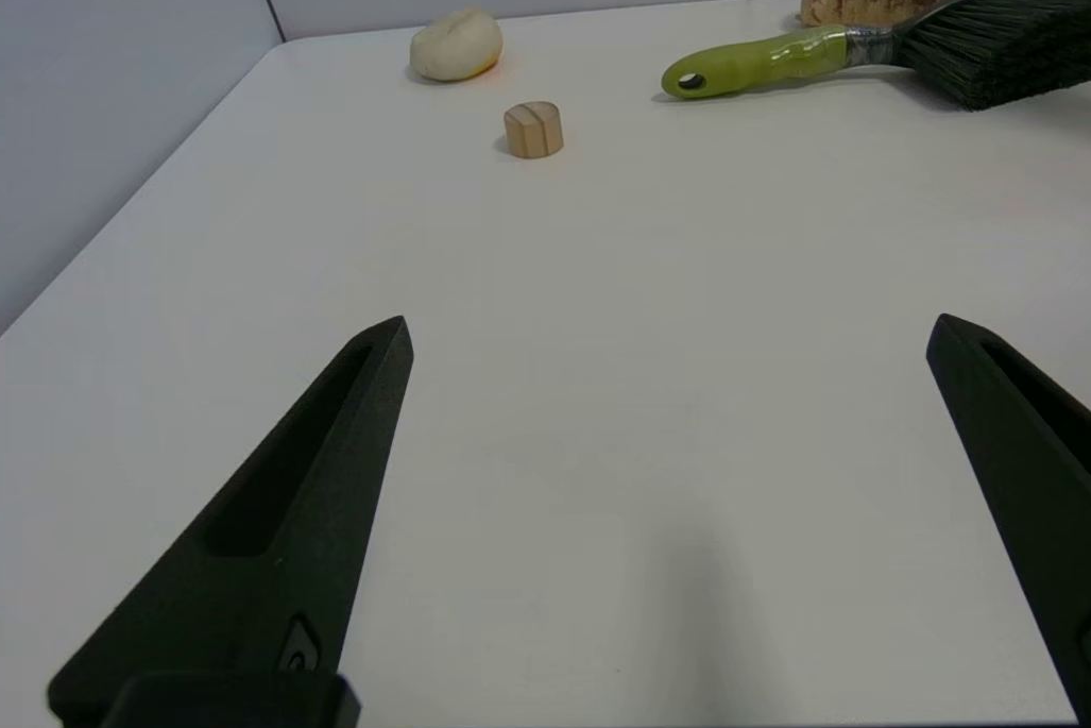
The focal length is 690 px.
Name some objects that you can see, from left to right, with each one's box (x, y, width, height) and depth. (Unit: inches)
white round bun: [410, 7, 92, 74]; 18.7 in
small wooden block: [505, 101, 58, 57]; 15.2 in

